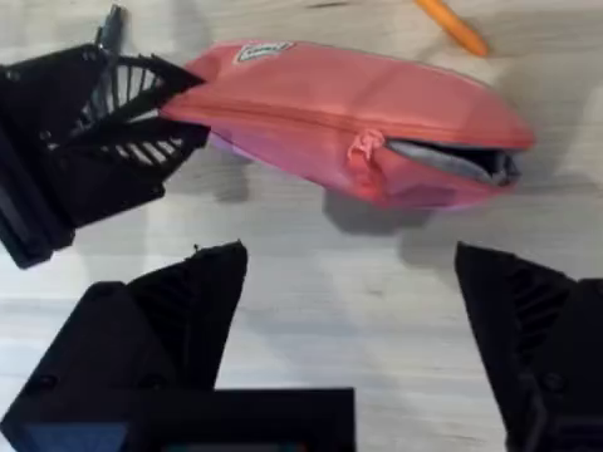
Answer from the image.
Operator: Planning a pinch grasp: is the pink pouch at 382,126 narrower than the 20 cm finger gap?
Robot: Yes
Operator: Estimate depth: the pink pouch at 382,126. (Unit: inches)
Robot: About 9.1 in
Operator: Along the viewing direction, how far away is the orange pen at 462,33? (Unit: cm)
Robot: About 29.0 cm
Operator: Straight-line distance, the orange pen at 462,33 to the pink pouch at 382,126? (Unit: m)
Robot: About 0.108 m
